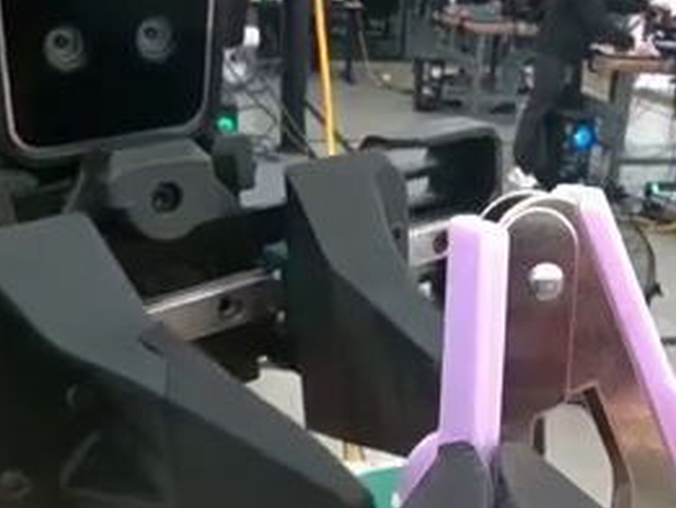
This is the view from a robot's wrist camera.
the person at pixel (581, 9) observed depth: 4.62 m.
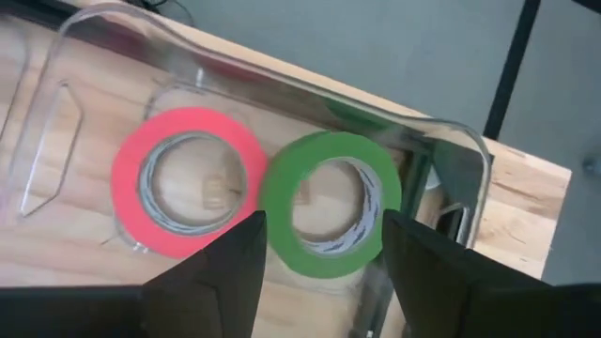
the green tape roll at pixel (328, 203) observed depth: 0.28 m.
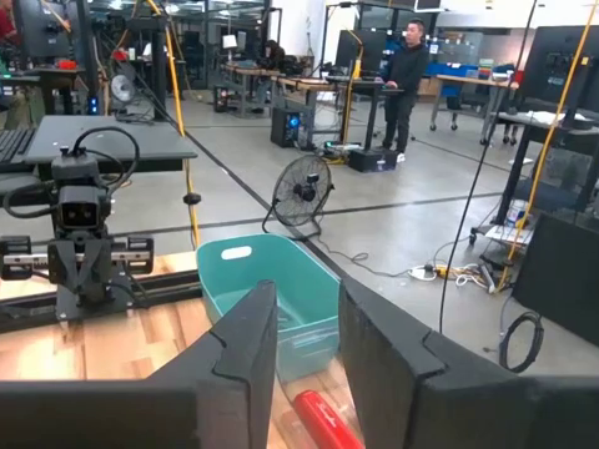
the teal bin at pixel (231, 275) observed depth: 0.77 m.
